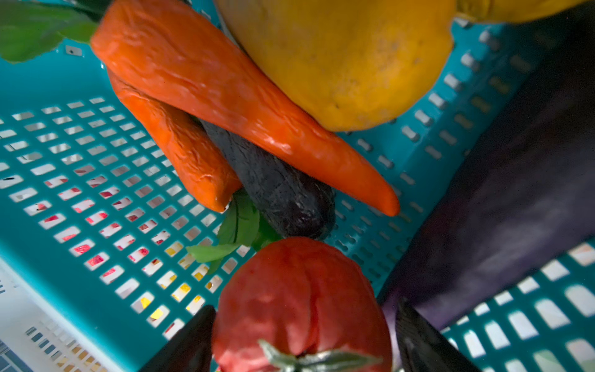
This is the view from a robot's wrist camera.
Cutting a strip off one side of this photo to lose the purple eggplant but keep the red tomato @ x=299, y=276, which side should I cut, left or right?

Right.

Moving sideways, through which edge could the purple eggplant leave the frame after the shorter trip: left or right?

Right.

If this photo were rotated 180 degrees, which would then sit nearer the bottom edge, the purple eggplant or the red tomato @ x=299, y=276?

The purple eggplant.

